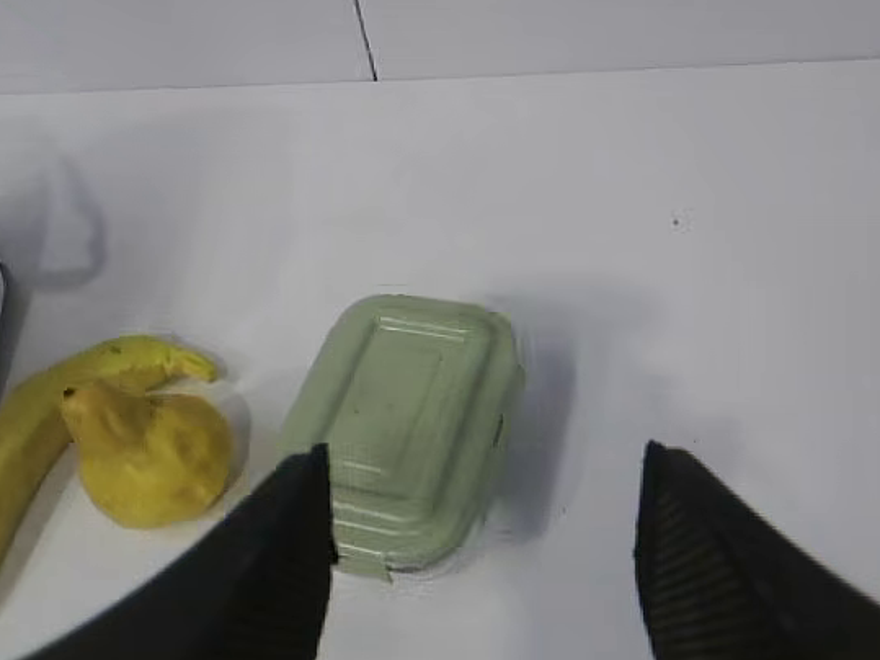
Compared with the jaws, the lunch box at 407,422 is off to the left.
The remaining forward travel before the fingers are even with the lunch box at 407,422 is 22.9 centimeters.
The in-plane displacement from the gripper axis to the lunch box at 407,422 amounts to 3.1 centimeters to the left and 12.1 centimeters down.
